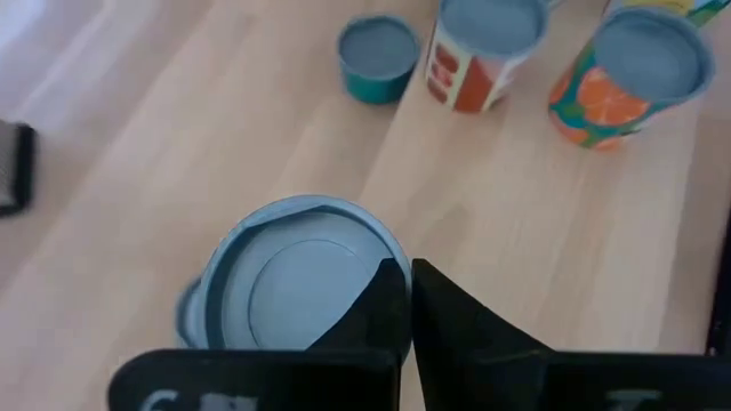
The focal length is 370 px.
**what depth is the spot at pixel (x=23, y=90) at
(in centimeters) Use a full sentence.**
The spot at pixel (x=23, y=90) lies at roughly 31.3 cm from the camera.

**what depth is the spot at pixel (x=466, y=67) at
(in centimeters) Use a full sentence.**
The estimated depth of the spot at pixel (x=466, y=67) from the camera is 21.8 cm.

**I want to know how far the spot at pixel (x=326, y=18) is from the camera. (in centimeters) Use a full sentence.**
The distance from the camera to the spot at pixel (x=326, y=18) is 33.8 cm.

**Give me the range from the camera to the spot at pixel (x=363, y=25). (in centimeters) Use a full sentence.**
The spot at pixel (x=363, y=25) has a depth from the camera of 30.1 cm.

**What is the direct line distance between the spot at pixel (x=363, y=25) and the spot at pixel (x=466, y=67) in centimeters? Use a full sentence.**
The vector from the spot at pixel (x=363, y=25) to the spot at pixel (x=466, y=67) has a length of 12.3 cm.

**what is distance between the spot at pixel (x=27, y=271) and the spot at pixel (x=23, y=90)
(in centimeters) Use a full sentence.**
The spot at pixel (x=23, y=90) lies at a distance from the spot at pixel (x=27, y=271) of about 16.0 cm.

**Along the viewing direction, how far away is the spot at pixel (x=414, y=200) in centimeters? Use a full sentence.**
Measured from the camera, the spot at pixel (x=414, y=200) is 23.8 cm away.

